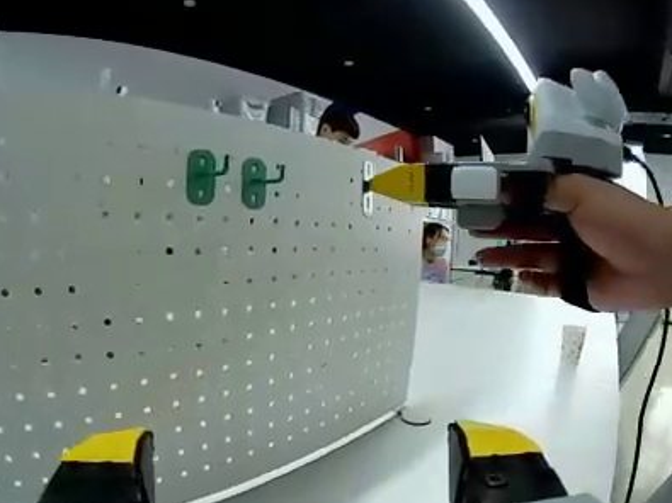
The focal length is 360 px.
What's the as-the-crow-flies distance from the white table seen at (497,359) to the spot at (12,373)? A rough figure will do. That's roughly 87 cm.
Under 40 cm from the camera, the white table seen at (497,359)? no
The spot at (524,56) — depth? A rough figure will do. 250 cm from the camera.
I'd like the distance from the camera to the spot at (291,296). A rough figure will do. The spot at (291,296) sits about 35 cm away.
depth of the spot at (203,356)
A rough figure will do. Looks like 28 cm.
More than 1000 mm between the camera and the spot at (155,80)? yes
